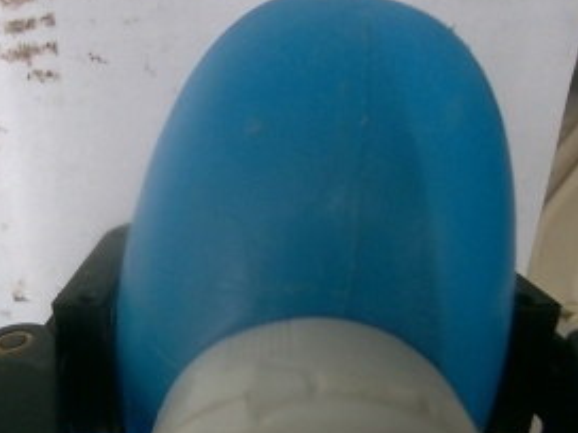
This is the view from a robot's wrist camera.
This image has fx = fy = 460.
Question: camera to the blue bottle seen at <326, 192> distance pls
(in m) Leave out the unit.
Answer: 0.070

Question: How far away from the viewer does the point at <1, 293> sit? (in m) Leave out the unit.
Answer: 0.213

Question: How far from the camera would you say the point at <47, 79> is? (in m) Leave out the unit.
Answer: 0.186

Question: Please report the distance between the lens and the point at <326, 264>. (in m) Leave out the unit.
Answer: 0.069

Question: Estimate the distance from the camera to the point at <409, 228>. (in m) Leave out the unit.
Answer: 0.073

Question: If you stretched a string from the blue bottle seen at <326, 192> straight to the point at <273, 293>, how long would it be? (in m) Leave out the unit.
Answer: 0.017

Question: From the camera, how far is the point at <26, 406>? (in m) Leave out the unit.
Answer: 0.055

